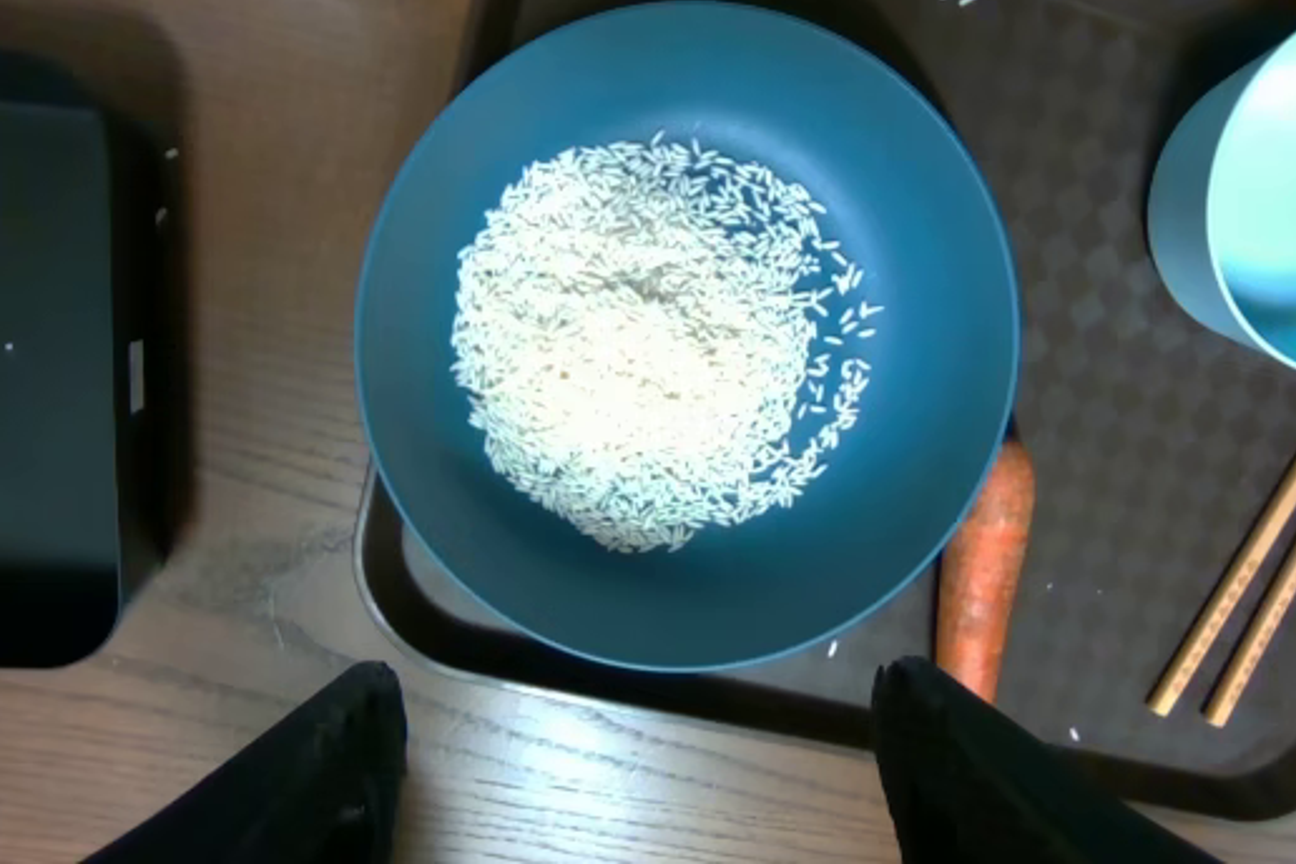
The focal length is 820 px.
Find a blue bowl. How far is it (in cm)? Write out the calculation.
Position in the image: (727, 74)
Edge pixels: (357, 336), (1018, 336)
Size in the image = 1018 − 357 = 661 px
Real size ≈ 20.5 cm
Depth = focal length × real size ÷ size in the image = 820 × 20.5 ÷ 661 = 25.4 cm
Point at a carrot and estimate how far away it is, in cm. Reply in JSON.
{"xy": [983, 553], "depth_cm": 29.1}
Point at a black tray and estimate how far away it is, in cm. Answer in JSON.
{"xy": [1063, 69], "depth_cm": 28.7}
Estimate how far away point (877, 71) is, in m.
0.245
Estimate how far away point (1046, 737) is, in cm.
33.2
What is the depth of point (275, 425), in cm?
28.8
